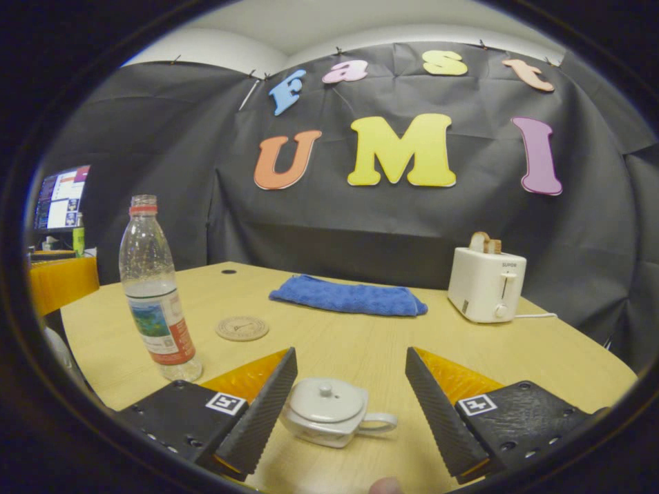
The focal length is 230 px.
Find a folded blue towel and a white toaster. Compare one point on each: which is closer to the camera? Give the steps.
Folded blue towel: at (347, 295), depth ~ 51.5 cm
White toaster: at (486, 284), depth ~ 40.3 cm
Compare the depths: 40.3 < 51.5
Closer: white toaster
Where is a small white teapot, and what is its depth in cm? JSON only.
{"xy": [333, 412], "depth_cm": 10.9}
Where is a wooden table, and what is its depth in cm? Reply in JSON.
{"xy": [360, 358], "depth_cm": 28.9}
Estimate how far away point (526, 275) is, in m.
0.57
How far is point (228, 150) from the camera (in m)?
1.07
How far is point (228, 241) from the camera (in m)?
1.11
